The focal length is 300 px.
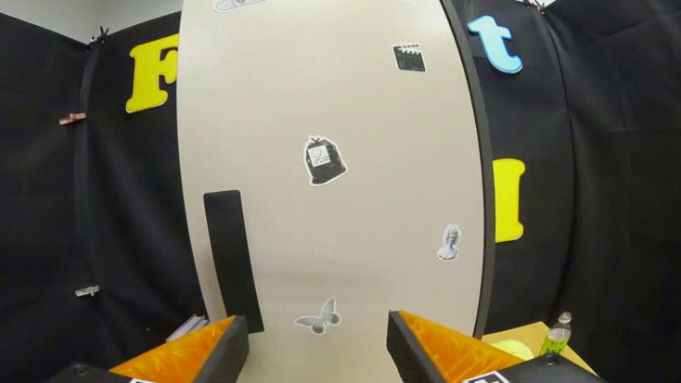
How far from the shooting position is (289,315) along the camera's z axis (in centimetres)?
27.9

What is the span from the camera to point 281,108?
10.71 inches

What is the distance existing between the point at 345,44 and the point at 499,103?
734 millimetres

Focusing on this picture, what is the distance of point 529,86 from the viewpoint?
0.812 metres

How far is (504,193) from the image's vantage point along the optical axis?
2.780 feet

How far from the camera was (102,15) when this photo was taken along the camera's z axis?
2.517 feet

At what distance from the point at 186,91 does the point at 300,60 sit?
0.380 ft

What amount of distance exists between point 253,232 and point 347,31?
0.855ft

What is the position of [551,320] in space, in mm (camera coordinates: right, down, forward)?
(859, 584, 889)

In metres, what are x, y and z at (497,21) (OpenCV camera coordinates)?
(0.565, -0.669, 0.794)

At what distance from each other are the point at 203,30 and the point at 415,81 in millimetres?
237

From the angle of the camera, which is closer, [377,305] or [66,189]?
[377,305]

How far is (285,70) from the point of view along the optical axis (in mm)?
271

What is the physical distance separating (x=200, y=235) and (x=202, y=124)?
0.116m

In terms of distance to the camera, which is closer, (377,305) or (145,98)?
(377,305)

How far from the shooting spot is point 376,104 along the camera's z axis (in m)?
0.302

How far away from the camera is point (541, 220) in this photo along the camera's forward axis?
0.856 meters

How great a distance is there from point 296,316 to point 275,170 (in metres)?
0.169

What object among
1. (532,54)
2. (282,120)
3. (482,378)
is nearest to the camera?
(482,378)

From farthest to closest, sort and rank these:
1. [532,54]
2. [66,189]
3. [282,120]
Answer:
[532,54]
[66,189]
[282,120]

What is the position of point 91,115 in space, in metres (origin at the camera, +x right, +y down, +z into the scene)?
(-0.822, -0.295, 0.732)

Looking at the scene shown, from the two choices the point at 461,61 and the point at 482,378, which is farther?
the point at 461,61

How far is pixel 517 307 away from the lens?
0.887 m
